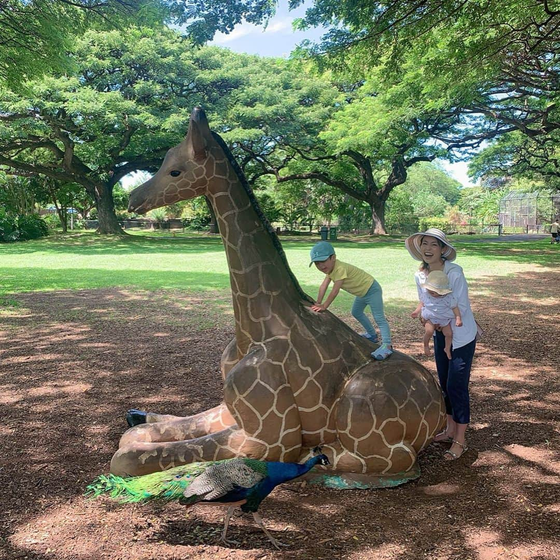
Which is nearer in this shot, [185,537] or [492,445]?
[185,537]

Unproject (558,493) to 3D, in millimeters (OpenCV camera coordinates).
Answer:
(1802, 1382, 3264)

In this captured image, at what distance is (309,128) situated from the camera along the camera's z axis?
27172mm

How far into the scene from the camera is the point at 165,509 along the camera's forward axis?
310cm

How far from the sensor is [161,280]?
13375 millimetres

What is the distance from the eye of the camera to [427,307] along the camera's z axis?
3684 millimetres

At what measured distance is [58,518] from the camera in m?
2.99

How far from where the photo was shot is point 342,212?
39.9 m

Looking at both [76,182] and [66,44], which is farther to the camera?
[76,182]

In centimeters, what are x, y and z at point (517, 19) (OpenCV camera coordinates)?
(417, -458, 887)

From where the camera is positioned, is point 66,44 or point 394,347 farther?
point 66,44

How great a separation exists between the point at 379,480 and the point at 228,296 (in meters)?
8.09

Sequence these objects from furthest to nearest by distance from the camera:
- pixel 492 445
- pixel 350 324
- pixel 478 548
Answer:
pixel 350 324 > pixel 492 445 > pixel 478 548

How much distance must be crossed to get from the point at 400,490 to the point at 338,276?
151 cm

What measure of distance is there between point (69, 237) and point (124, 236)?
116 inches

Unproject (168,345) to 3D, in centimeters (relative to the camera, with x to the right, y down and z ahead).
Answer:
(-156, 91, 707)

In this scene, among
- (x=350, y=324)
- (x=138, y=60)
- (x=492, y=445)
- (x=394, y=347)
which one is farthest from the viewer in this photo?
(x=138, y=60)

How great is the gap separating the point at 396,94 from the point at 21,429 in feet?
56.7

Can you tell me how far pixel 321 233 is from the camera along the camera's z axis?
107 ft

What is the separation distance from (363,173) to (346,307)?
22833mm

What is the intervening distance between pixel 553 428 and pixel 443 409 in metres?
1.45

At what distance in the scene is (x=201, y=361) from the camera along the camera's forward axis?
6301 mm

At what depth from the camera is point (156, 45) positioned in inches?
942
